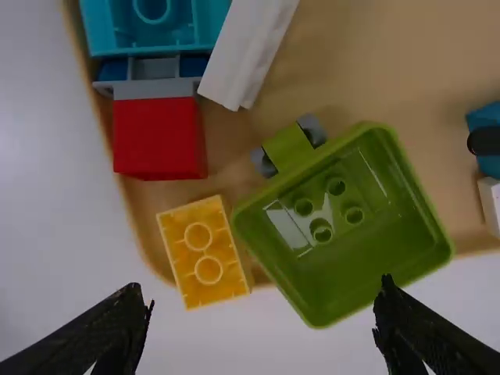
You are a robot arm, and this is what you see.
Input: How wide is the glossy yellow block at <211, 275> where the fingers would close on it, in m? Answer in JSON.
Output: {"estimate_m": 0.031}
